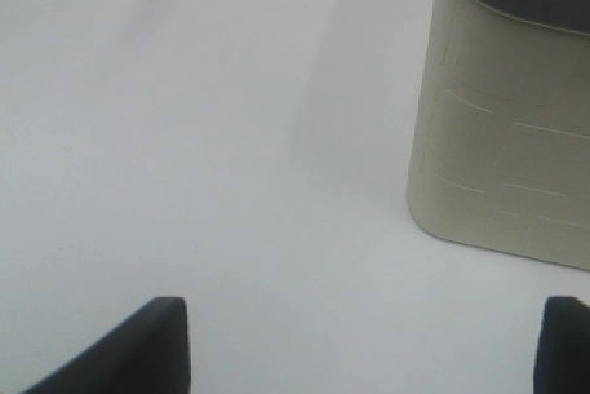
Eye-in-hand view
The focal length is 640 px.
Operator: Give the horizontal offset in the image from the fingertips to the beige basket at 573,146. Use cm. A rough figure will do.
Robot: My estimate is 11 centimeters right.
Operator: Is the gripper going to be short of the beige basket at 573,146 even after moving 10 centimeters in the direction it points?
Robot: Yes
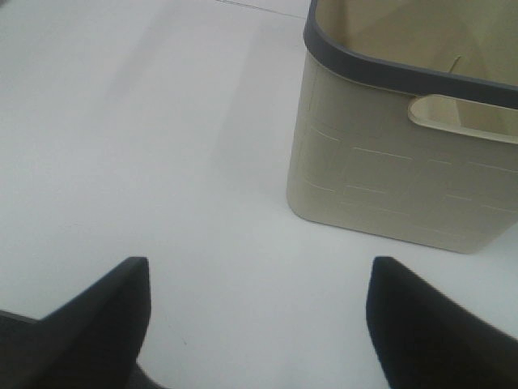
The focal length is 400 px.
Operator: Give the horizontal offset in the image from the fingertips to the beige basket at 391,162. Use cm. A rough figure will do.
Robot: My estimate is 11 centimeters right.
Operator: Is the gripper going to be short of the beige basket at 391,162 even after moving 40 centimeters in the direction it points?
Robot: No
